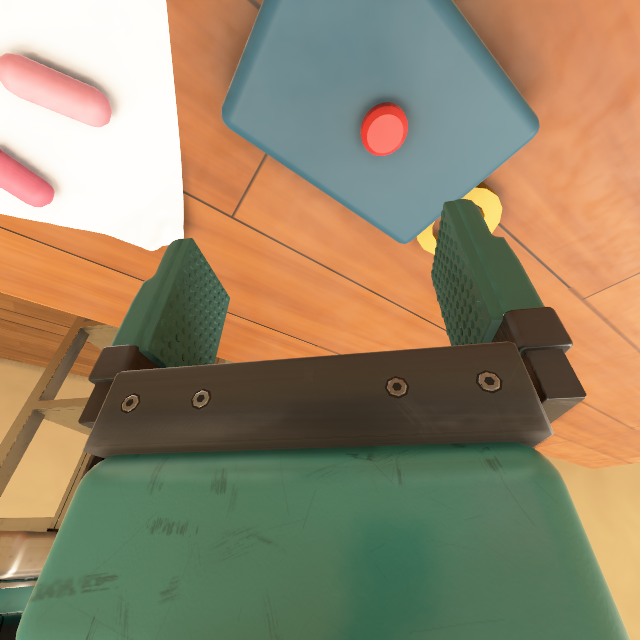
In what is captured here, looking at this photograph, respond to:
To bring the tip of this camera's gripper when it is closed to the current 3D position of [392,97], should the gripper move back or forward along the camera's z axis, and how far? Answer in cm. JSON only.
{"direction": "forward", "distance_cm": 3.4}

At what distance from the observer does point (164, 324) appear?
9.8 centimetres

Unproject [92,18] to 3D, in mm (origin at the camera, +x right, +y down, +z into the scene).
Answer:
(-123, -163, 164)

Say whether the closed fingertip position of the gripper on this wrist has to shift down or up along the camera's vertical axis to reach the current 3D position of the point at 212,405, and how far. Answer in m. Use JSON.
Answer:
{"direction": "down", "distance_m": 0.045}

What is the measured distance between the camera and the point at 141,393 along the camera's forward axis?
7.2 centimetres

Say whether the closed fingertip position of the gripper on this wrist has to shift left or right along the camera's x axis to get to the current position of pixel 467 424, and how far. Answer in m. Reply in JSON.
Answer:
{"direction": "right", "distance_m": 0.028}

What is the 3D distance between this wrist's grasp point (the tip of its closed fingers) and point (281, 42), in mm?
109

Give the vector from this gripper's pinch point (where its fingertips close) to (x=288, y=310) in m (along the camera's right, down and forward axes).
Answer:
(-0.038, 0.015, 0.239)

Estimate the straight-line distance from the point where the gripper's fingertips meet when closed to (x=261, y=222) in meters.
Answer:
0.159

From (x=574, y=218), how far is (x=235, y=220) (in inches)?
11.58

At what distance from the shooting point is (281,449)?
0.204 feet

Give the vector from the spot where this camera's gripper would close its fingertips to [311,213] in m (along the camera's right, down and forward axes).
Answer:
(-0.007, -0.065, 0.131)

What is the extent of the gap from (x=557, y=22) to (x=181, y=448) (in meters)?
0.265

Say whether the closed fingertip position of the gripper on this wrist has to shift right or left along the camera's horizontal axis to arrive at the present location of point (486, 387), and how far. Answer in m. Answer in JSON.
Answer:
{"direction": "right", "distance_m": 0.033}

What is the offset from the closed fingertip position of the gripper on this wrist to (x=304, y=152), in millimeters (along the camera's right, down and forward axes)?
(-9, -76, 57)

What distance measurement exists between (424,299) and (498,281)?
279 millimetres

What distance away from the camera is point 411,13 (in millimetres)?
137

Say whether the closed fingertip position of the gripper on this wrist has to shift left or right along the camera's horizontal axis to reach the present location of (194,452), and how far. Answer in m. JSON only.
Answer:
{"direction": "left", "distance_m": 0.026}

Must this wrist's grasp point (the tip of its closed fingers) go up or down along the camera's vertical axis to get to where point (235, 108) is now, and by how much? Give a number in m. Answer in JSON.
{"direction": "up", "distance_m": 0.090}

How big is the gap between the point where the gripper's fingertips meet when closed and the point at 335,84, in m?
0.101
